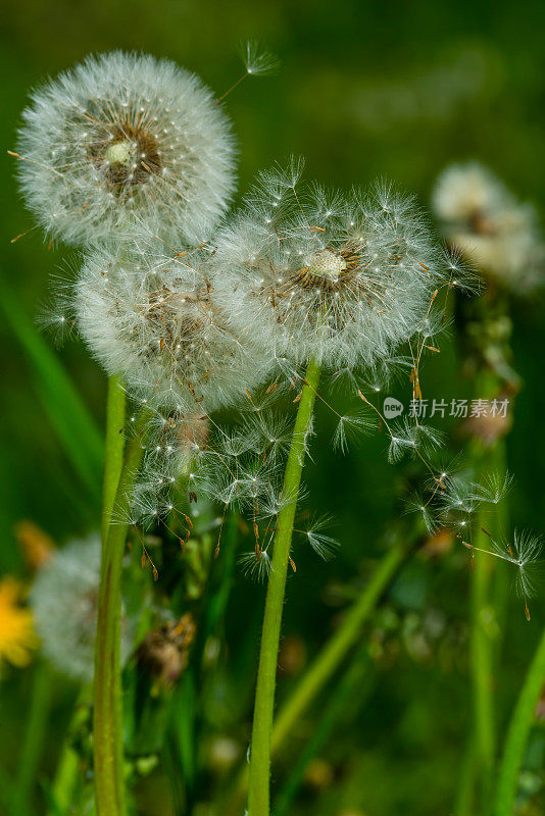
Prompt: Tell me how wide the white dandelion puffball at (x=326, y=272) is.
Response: Close to 4.6 cm.

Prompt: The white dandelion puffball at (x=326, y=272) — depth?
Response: Somewhere near 22.4 cm.

